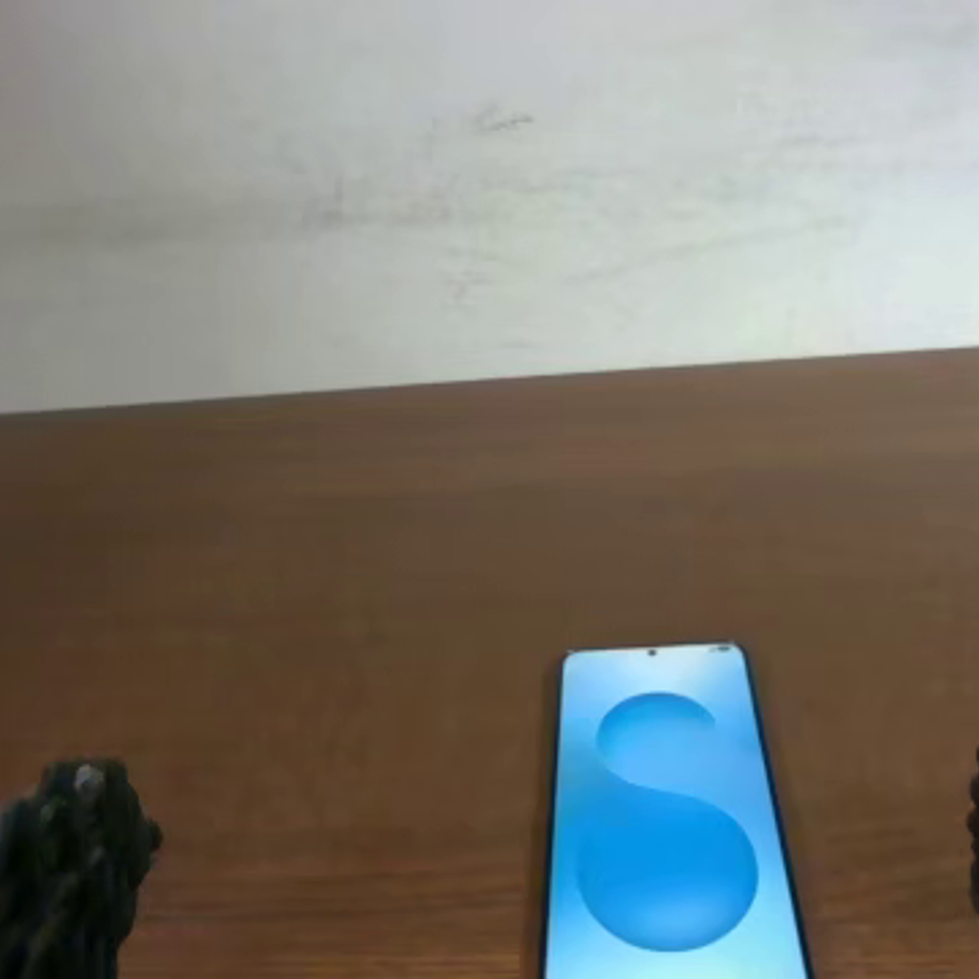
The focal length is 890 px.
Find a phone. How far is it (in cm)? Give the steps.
Position in the image: (667, 893)
Endpoints: (553, 810), (776, 810)
Span in pixels = 776 - 553 = 223 px
Physical span ≈ 7.3 cm
Depth = focal length × physical span / span in pixels = 890 × 7.3 / 223 = 29.1 cm
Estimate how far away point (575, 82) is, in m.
0.53
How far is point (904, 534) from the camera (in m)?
0.43
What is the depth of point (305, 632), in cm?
40.1
